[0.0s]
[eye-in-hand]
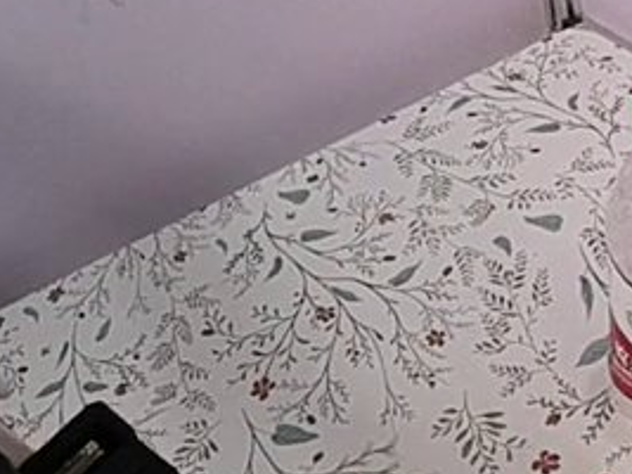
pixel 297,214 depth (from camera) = 699 millimeters.
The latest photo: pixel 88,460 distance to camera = 204 millimeters.
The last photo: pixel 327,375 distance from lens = 558 millimeters.
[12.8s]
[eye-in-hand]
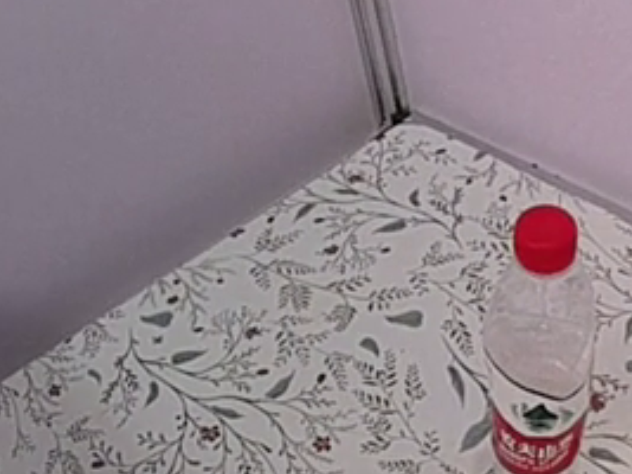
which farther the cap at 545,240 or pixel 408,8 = Pixel 408,8.
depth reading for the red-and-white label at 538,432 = 446 millimeters.
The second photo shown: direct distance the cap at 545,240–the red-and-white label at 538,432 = 132 millimeters.
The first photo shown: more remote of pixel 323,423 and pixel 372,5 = Pixel 372,5.
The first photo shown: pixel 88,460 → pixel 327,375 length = 362 millimeters.
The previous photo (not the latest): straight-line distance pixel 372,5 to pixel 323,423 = 427 millimeters.
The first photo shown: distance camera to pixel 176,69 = 724 millimeters.
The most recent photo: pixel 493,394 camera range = 462 millimeters.
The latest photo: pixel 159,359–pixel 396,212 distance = 262 millimeters.
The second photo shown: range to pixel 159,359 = 684 millimeters.
